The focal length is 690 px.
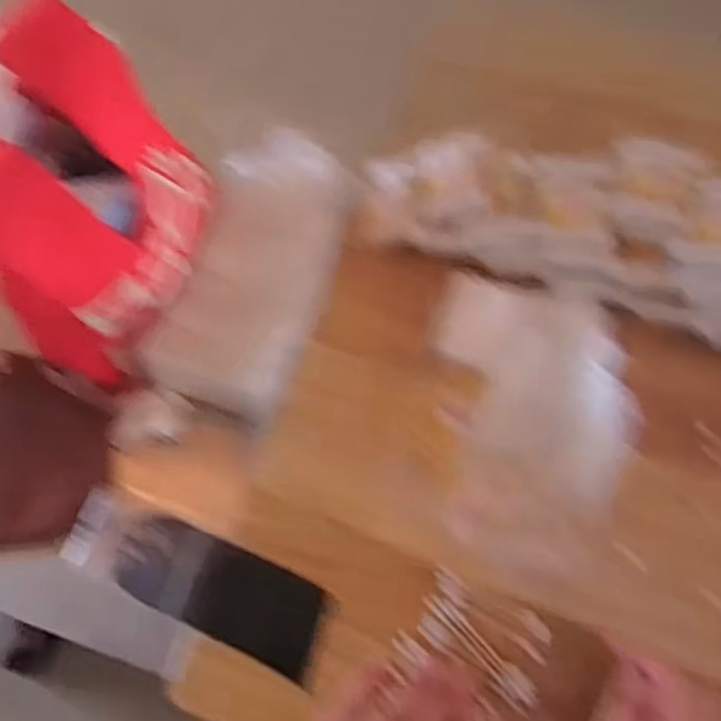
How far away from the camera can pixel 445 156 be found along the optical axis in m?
0.596

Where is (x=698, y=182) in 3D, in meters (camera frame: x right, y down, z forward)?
(0.261, -0.143, 0.574)

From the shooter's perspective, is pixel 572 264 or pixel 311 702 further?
pixel 572 264

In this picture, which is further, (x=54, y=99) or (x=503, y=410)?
(x=503, y=410)

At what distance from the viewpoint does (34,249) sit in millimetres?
430

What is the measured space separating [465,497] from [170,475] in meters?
0.227

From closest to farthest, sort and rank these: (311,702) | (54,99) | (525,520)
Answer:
(54,99), (311,702), (525,520)

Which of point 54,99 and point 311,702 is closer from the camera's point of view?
point 54,99

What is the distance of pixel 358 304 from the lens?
584mm

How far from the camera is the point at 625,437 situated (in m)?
0.565

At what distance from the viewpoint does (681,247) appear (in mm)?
549

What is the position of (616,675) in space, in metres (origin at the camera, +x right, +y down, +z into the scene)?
(0.154, 0.191, 0.481)

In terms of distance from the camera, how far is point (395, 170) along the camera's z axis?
2.017 feet

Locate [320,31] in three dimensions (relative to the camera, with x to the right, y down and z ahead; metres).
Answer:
(-0.085, -0.709, 1.415)

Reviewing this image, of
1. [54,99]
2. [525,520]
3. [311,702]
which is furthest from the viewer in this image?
[525,520]

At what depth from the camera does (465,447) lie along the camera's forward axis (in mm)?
550

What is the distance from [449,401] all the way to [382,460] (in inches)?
2.75

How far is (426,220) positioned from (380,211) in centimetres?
4.3

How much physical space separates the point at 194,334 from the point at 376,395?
0.509 ft

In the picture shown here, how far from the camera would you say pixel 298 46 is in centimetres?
144.4

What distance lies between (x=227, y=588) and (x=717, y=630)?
1.216 feet

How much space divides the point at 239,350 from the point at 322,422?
8.9 centimetres

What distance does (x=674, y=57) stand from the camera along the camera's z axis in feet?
3.657
